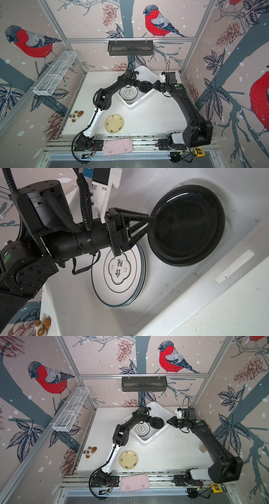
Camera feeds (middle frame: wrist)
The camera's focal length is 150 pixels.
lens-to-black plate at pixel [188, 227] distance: 0.30 metres
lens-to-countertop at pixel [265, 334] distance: 0.22 metres
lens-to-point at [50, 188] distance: 0.21 metres
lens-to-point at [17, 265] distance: 0.21 metres
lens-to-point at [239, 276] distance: 0.13 metres
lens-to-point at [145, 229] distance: 0.30 metres
